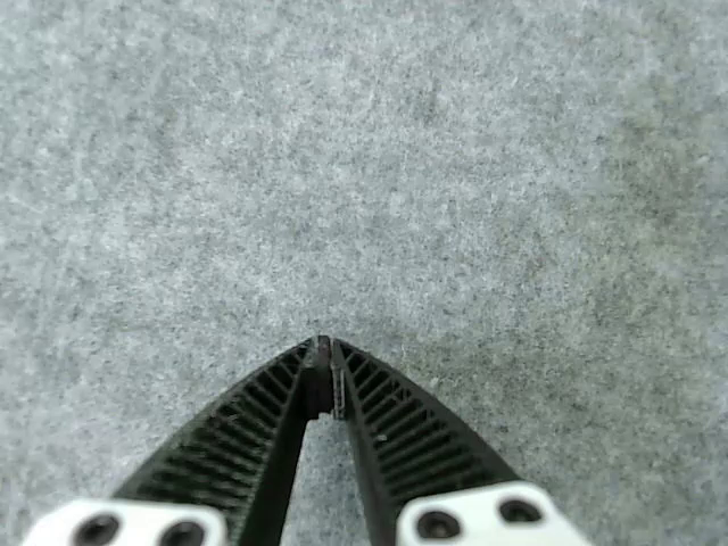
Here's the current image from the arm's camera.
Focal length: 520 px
From the look of it, the point at (565, 151) is 14.1 cm from the camera.
The estimated depth of the point at (251, 298) from the camera is 14.1 cm.
The distance from the camera to the point at (258, 193) is 14.4 cm.
